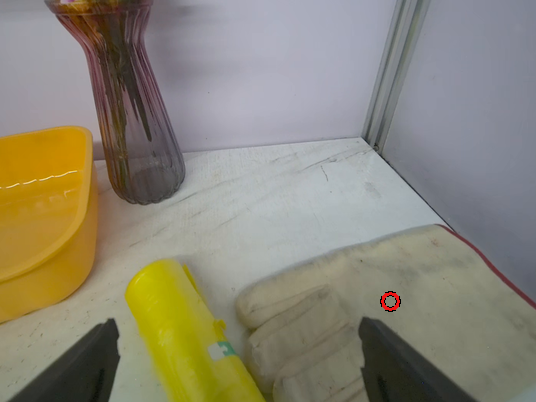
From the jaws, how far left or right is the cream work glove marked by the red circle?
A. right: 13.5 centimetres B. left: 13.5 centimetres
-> A. right: 13.5 centimetres
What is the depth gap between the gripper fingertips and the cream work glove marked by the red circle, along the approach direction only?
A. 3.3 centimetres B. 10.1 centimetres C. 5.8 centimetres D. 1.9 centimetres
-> B. 10.1 centimetres
